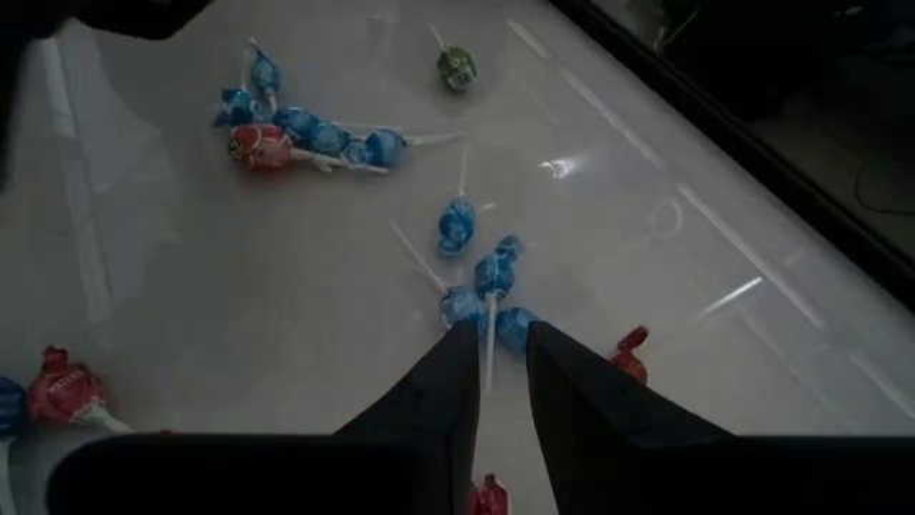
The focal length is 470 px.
<question>To be at the small red sweet at (636, 336), must the green sweet at (455, 65) go farther from the camera or closer to it? Return JSON.</question>
<answer>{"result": "closer"}</answer>
<question>Would the fingertips stop short of the red packet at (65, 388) with the gripper advancing 0.1 m? Return JSON.</question>
<answer>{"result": false}</answer>
<question>Horizontally in the image, which side of the gripper is the green sweet at (455, 65) on? Return JSON.</question>
<answer>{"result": "left"}</answer>
<question>From the camera's view, to reach the green sweet at (455, 65), which way must the red packet travel horizontally? Return JSON.</question>
<answer>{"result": "right"}</answer>
<question>To put the small red sweet at (636, 336) where the red packet is, should it go right or left in the photo? Return JSON.</question>
<answer>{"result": "left"}</answer>
<question>In the image, going from the green sweet at (455, 65) to the red packet, is the direction up or down? Return JSON.</question>
<answer>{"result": "down"}</answer>
